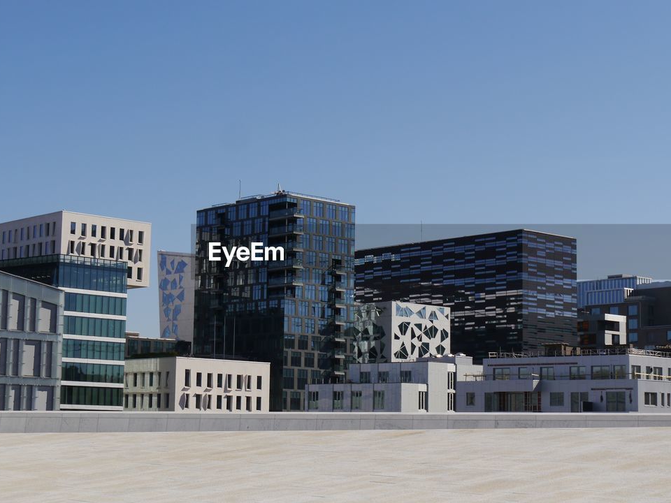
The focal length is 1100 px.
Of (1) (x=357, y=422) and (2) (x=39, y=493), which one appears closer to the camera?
(2) (x=39, y=493)

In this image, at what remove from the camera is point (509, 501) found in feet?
73.7

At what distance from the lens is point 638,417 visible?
138ft

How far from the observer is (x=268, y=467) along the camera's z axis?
29265mm

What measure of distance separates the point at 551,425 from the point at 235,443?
13.0 meters

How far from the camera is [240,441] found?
36.7 metres

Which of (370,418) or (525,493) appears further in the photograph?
(370,418)

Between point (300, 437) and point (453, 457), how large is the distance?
28.0ft

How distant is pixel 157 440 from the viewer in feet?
123

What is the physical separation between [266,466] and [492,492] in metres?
7.79

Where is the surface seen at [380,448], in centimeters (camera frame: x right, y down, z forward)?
(139, 608, 3383)

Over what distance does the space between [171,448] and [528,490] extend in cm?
1430

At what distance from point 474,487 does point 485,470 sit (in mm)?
2907

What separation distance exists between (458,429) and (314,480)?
635 inches

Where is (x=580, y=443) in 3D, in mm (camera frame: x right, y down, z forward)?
(7519, 5893, 33823)

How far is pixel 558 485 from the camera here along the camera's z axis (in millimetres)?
24767

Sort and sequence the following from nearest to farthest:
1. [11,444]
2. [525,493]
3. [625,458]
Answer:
[525,493] < [625,458] < [11,444]

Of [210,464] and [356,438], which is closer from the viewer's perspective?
[210,464]

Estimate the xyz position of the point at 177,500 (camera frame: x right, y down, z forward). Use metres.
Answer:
(-3.37, 5.33, 23.47)

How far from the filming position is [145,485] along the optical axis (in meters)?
26.2

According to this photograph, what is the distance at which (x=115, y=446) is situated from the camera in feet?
117

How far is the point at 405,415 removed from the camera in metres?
41.6

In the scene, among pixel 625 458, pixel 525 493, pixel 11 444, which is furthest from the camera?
pixel 11 444
